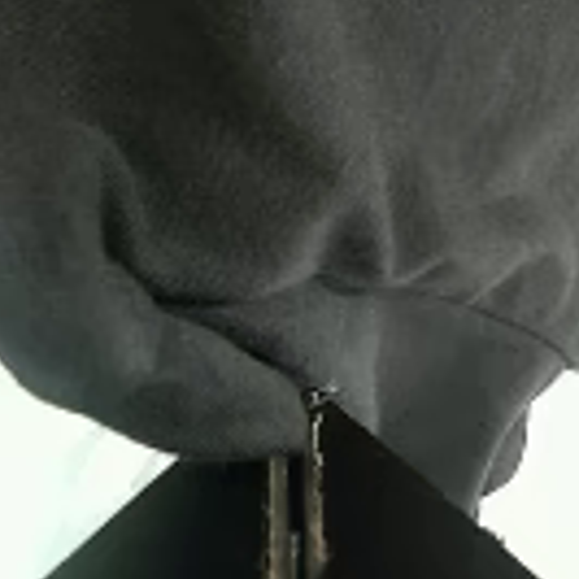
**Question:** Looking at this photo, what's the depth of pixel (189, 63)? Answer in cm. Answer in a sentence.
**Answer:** As far as I can tell, pixel (189, 63) is 14.5 cm from the camera.

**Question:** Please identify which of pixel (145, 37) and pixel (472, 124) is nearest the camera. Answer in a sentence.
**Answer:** Of pixel (145, 37) and pixel (472, 124), nearest the camera position is pixel (145, 37).

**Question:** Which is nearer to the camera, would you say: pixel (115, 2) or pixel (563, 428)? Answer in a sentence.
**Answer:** Of pixel (115, 2) and pixel (563, 428), the one in front from the camera's view is pixel (115, 2).

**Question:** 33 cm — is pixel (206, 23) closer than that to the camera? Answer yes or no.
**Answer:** yes

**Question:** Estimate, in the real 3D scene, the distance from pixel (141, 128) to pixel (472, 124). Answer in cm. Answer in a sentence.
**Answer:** Measured in 3D, the distance from pixel (141, 128) to pixel (472, 124) is 7.7 cm.

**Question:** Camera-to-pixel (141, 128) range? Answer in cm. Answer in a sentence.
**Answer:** Measured from the camera, pixel (141, 128) is 14.6 cm away.

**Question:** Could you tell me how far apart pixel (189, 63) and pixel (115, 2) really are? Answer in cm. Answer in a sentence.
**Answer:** The segment joining pixel (189, 63) and pixel (115, 2) has a length of 1.5 cm.

